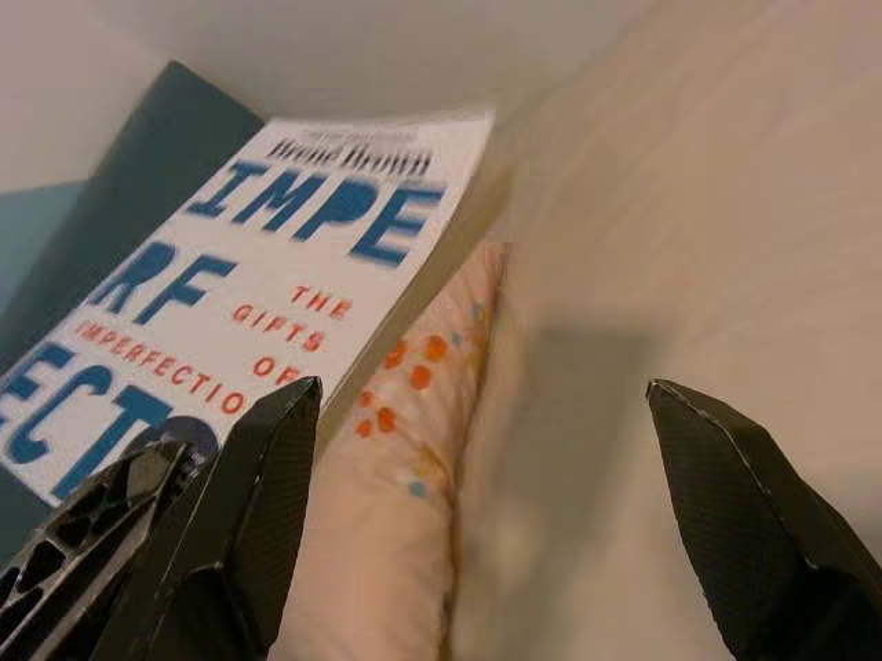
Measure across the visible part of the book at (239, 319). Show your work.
Real span ~ 20.0 cm
Opposite edges: (48, 503), (452, 117)
Span in pixels = sqrt((452 - 48)**2 + (503 - 117)**2) = 559 px
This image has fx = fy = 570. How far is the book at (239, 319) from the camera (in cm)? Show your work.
Depth = focal length * real span / span in pixels = 570 * 20.0 / 559 = 20.4 cm
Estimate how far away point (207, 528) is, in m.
0.07
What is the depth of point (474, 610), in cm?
54.5
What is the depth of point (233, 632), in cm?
7.3
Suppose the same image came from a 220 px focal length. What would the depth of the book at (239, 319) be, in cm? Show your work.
Depth = focal length * real span / span in pixels = 220 * 20.0 / 559 = 7.9 cm
